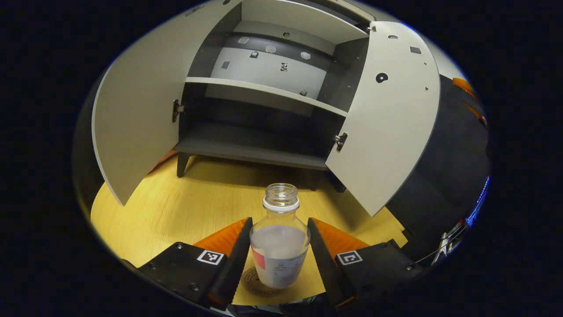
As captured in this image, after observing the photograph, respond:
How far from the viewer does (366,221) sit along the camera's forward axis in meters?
0.379

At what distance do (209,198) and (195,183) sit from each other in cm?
7.3

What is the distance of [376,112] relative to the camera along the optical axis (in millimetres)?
258

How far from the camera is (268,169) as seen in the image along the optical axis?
52.0 cm

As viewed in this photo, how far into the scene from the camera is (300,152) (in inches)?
17.61

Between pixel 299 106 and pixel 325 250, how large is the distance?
1.878ft

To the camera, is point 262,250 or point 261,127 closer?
point 262,250

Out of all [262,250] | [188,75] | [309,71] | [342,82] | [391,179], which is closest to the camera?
[262,250]

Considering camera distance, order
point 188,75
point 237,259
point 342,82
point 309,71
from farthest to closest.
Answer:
1. point 309,71
2. point 342,82
3. point 188,75
4. point 237,259

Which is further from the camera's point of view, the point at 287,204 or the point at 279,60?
the point at 279,60

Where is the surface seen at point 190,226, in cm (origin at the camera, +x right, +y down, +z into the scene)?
(-20.2, 16.5, 23.6)

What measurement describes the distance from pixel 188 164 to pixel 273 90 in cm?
38.1

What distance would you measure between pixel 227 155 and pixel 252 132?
0.656 ft

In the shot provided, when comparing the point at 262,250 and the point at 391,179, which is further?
the point at 391,179

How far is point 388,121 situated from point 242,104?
0.500m

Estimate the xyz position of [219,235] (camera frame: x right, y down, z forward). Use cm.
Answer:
(-5.6, 7.6, 10.2)

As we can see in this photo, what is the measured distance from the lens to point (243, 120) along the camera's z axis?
541 millimetres

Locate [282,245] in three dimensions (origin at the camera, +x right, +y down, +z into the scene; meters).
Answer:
(0.001, 0.081, 0.099)

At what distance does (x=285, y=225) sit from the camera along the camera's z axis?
109 millimetres

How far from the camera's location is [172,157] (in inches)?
16.17

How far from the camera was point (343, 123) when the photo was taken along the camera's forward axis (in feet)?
1.204

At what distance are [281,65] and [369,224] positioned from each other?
2.511ft

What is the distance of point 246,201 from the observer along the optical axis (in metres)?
0.358
